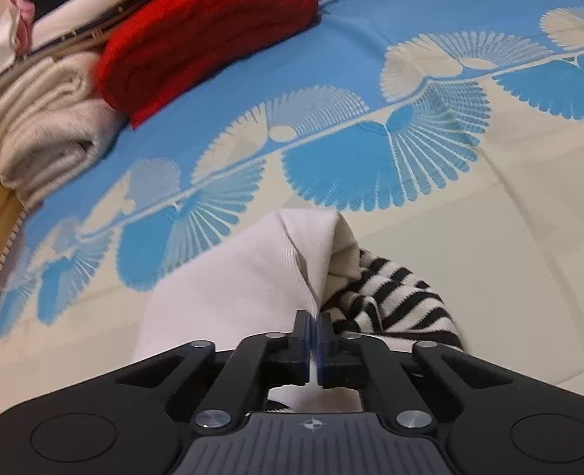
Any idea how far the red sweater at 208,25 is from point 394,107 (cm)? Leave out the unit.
51.4
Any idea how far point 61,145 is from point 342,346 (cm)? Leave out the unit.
101.9
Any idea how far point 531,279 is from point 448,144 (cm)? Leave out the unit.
16.5
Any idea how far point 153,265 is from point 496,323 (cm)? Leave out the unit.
39.2
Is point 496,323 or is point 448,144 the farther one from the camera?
point 448,144
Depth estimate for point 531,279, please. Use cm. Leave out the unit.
19.8
